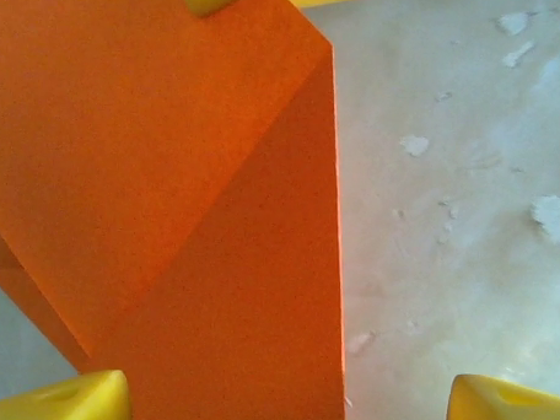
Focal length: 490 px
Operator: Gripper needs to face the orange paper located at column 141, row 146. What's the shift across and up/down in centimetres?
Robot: left: 3.4, then up: 3.9
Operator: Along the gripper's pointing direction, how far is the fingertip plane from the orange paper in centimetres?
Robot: 3.6
